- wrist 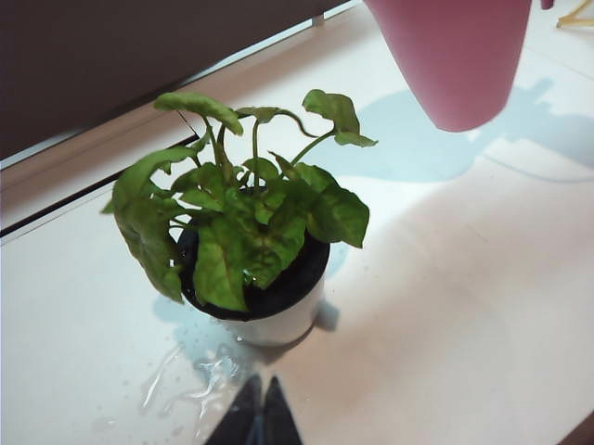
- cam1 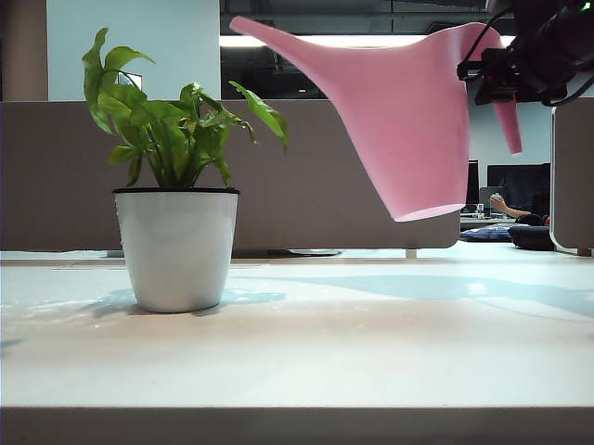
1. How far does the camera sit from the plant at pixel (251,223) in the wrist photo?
The depth is 27.4 centimetres.
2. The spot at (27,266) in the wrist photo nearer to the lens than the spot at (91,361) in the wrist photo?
No
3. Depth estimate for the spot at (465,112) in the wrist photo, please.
The camera is 41.6 centimetres from the spot at (465,112) in the wrist photo.
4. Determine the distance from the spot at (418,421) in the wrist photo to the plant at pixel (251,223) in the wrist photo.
The distance is about 24.8 centimetres.
